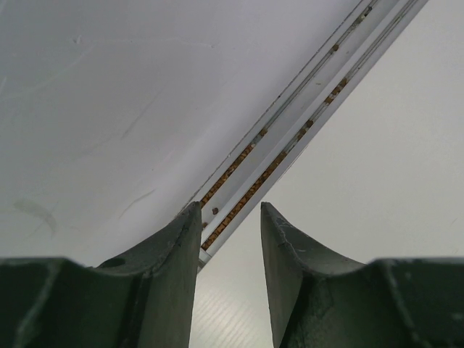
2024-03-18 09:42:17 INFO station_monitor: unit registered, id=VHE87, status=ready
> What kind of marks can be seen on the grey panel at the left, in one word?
Smudges
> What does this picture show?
A dark two-fingered gripper is held over a pale grey surface crossed by a diagonal pair of grooves or rails.
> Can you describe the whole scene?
Two dark gripper fingers reach in from the bottom of the view. Beyond them is a smooth grey panel on the left and a lighter plain surface on the right, with narrow strips and dark grooves running diagonally between them. No loose objects are clearly visible.
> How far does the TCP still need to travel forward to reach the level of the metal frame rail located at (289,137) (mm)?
182 mm
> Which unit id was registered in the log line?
The id is VHE87
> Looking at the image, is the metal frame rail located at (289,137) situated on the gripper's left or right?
right
